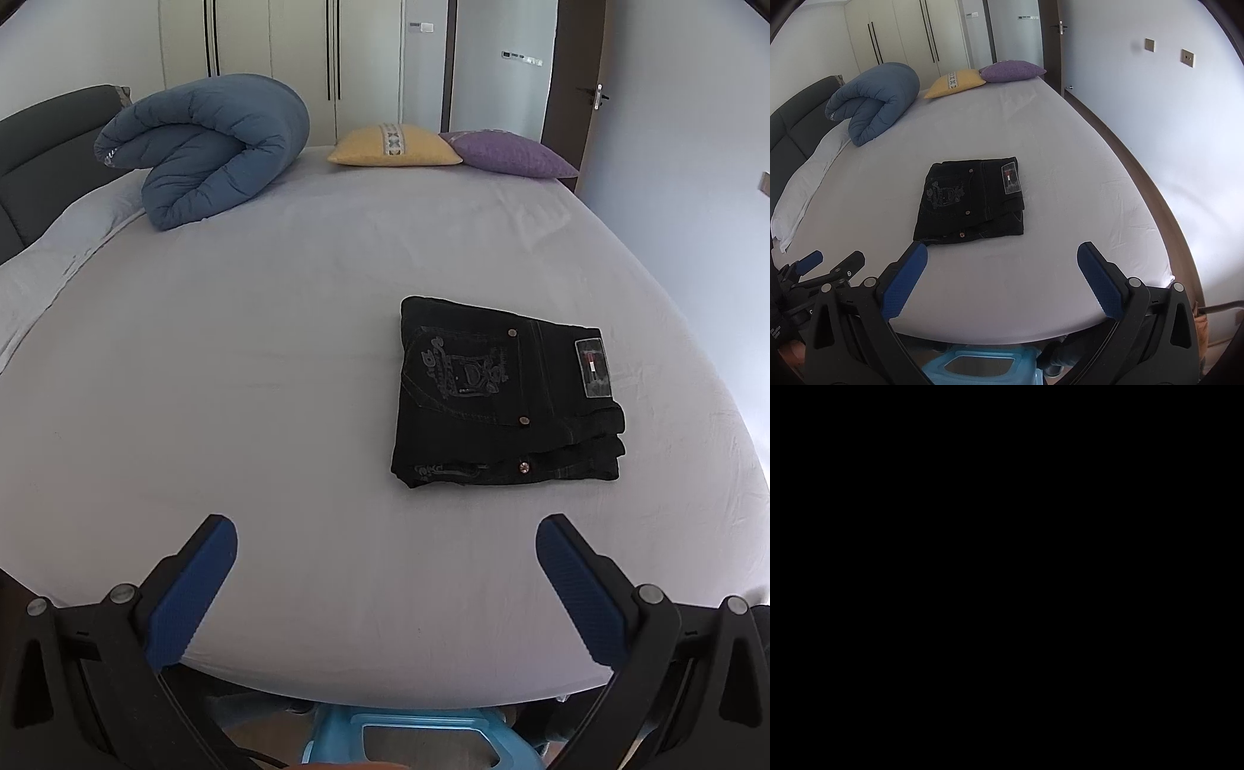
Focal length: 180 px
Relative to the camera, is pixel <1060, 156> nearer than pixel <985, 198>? No.
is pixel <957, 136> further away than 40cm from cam Yes.
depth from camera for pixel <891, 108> 77.1cm.
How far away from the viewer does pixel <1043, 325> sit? 25.0cm.
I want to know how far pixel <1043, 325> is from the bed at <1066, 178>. 33.6cm.
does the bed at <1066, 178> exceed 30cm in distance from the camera Yes.
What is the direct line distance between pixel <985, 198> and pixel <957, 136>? 33.9cm.
